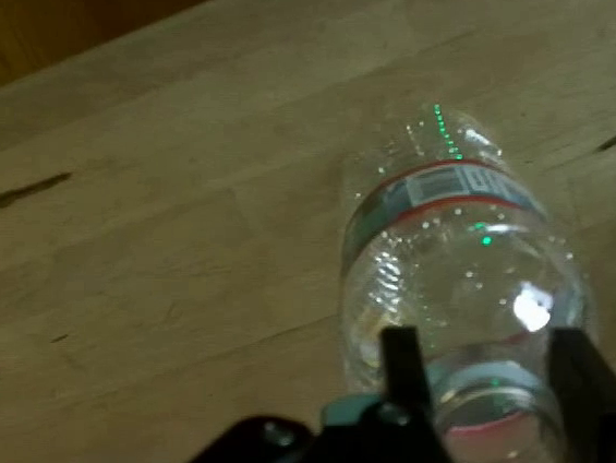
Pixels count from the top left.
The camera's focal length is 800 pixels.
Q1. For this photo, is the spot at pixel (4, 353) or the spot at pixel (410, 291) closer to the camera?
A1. the spot at pixel (410, 291)

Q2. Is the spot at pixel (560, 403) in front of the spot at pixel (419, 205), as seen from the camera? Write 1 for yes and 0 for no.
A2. 1

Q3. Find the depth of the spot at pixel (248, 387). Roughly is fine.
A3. 36 cm

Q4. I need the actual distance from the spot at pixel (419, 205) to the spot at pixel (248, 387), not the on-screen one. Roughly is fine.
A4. 19 cm

